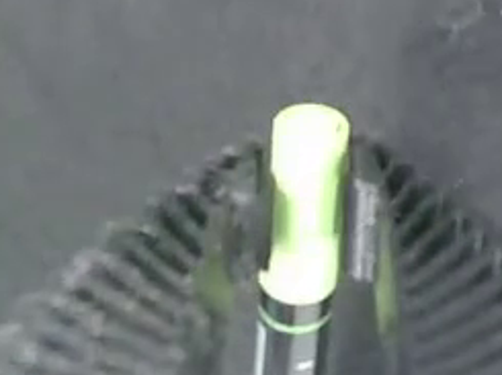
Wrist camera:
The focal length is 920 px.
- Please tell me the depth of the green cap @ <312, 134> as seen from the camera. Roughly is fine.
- I'd say 13 cm.
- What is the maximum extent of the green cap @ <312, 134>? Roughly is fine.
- I'd guess 3 cm.
